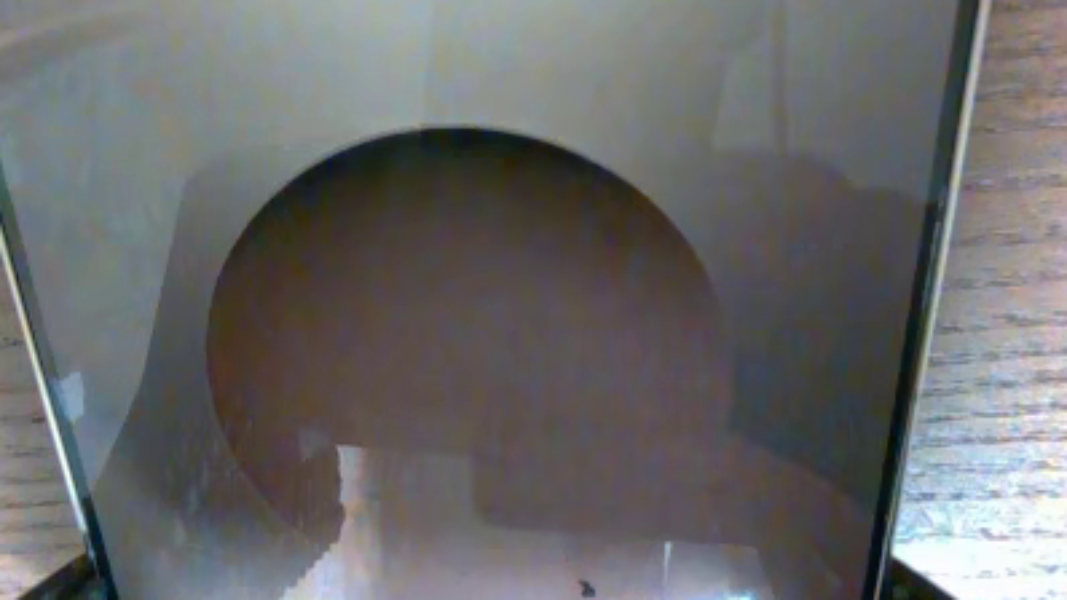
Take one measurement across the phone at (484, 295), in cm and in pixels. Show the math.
Physical span ≈ 7.9 cm
Edges: (17, 295), (934, 295)
Apparent span = 934 - 17 = 917 px
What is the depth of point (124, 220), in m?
0.072
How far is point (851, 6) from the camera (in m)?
0.065
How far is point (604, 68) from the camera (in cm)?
6.7
